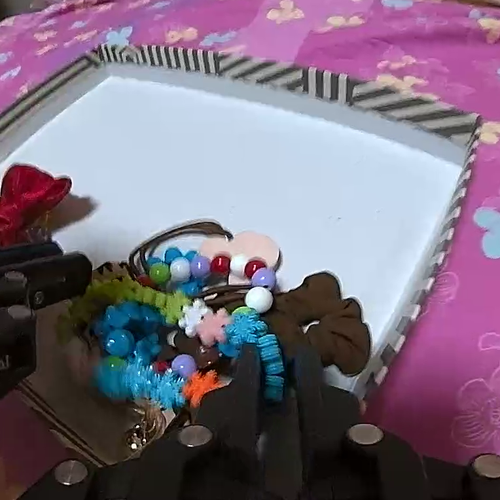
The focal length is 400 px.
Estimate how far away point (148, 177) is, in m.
0.237
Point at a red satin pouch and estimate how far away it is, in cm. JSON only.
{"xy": [3, 212], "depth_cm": 18.6}
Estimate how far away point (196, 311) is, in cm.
14.3
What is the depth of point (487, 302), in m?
0.163
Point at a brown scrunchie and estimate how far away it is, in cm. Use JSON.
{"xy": [331, 321], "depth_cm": 14.3}
